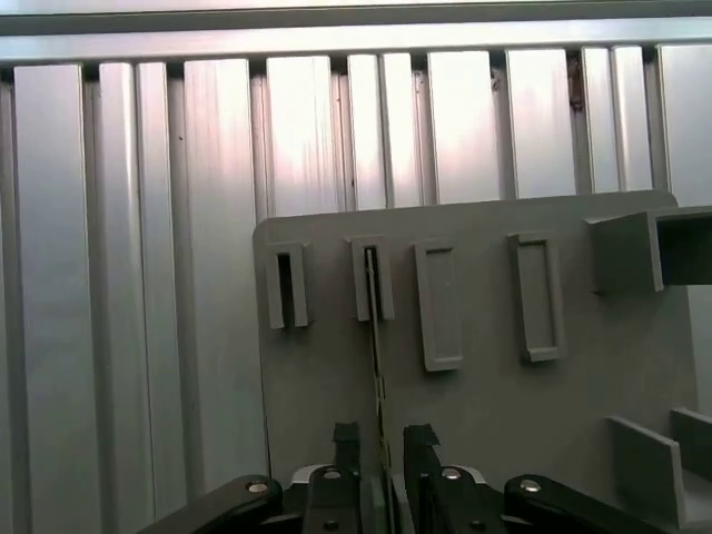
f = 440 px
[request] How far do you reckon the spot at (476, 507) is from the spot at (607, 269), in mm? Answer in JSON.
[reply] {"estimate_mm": 147}
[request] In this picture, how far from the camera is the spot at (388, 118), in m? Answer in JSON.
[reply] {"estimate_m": 0.217}
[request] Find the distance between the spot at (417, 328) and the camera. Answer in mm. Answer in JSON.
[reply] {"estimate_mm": 205}
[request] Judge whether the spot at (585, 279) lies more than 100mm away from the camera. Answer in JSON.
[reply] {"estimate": true}
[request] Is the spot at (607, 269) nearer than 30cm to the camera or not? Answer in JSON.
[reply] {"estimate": true}
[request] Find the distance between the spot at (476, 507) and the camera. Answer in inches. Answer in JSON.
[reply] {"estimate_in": 3.8}
